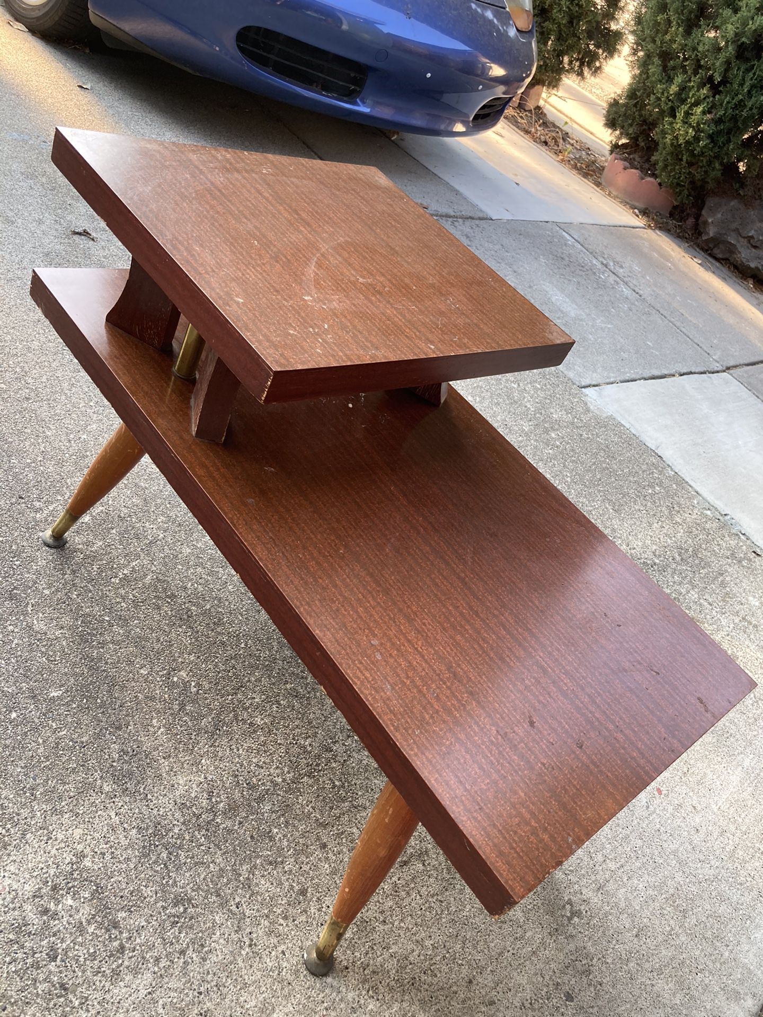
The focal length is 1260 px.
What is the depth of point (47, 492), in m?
2.212
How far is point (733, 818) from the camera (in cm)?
226.2
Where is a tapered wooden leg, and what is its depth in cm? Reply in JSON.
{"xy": [363, 872], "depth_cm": 168.2}
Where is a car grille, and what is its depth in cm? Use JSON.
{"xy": [302, 62], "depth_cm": 336.6}
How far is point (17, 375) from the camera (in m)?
2.409
